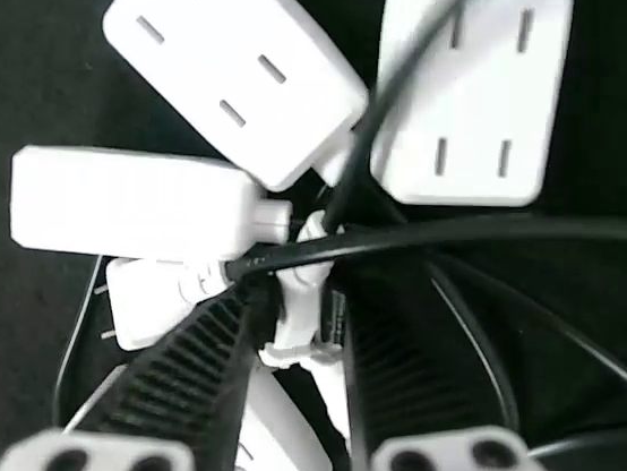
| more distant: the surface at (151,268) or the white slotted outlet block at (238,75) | surface at (151,268) |
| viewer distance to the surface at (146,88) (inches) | 4.8 |
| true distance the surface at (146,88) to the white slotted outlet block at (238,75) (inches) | 1.4 |
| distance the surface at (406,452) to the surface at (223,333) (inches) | 1.7 |
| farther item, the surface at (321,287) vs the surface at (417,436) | surface at (321,287) |
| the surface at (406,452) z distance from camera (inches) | 3.0 |
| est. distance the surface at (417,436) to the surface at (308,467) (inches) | 2.8 |
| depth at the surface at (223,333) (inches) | 4.1 |
